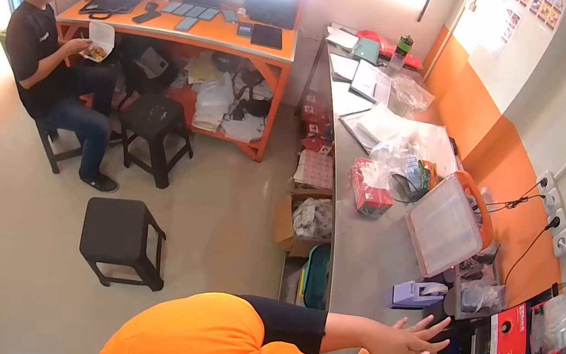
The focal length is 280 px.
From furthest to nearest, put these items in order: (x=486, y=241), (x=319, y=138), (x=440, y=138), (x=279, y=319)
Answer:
1. (x=319, y=138)
2. (x=440, y=138)
3. (x=486, y=241)
4. (x=279, y=319)

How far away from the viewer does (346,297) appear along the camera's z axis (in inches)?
40.39

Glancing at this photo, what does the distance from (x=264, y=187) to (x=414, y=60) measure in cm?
133.2

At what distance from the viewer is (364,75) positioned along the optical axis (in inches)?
53.54

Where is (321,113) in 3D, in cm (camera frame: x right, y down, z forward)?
(29.4, -46.2, 205.5)

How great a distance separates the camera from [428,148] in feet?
3.819

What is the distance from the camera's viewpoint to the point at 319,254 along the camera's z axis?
119.9cm

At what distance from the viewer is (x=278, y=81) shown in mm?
1422

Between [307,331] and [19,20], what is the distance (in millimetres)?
1494

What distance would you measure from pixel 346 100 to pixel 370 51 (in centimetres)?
51.0

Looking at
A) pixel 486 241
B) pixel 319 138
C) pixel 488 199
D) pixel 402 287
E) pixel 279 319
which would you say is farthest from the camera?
pixel 319 138

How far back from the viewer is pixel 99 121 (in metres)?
1.194

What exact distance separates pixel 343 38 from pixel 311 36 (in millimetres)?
284

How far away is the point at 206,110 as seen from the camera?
168.1 cm

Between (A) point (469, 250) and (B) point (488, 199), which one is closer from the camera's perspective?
(A) point (469, 250)

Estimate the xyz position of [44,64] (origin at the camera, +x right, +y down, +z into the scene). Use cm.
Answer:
(-103.3, -47.6, 83.1)

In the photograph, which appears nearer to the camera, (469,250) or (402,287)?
(469,250)

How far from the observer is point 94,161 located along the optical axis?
1353mm

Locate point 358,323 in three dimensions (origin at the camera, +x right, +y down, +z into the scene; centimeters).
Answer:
(12.5, 22.6, 38.6)

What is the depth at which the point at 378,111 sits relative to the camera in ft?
3.869

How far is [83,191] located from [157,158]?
0.519 m

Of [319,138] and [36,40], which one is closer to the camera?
[36,40]

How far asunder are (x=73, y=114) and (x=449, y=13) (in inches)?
91.10
